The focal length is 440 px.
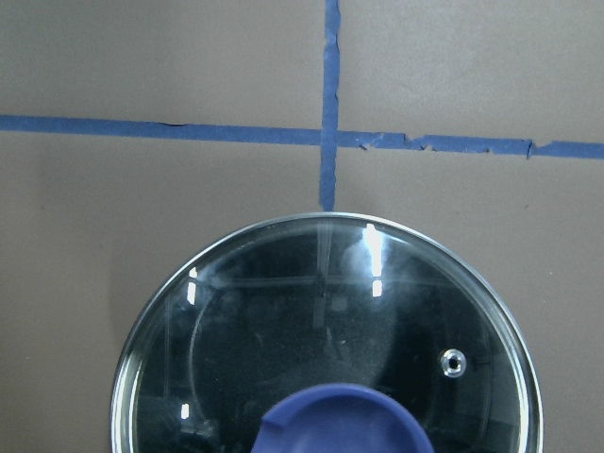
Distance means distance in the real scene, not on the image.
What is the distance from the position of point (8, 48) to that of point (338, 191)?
22.5 centimetres

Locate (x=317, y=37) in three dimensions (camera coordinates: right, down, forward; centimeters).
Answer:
(1.0, -12.1, 27.6)

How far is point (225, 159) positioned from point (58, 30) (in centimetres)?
13.2

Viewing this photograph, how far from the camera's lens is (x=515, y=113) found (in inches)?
10.90

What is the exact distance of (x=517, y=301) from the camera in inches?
10.81

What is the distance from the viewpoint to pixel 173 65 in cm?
27.4

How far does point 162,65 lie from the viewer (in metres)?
0.274

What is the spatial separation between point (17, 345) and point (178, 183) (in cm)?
14.0

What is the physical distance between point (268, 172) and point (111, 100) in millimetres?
107

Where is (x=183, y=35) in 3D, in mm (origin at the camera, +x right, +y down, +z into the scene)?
(-74, -121, 275)

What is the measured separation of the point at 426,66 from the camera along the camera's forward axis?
10.89 inches

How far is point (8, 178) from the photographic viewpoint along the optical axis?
27.1 centimetres

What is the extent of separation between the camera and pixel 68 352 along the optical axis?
0.269 meters

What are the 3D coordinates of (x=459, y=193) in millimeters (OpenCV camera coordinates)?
(98, -22, 275)

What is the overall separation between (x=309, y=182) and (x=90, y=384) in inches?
7.21

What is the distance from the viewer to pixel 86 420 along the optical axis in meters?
0.268

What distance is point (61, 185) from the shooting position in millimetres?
272

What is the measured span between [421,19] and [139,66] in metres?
0.180
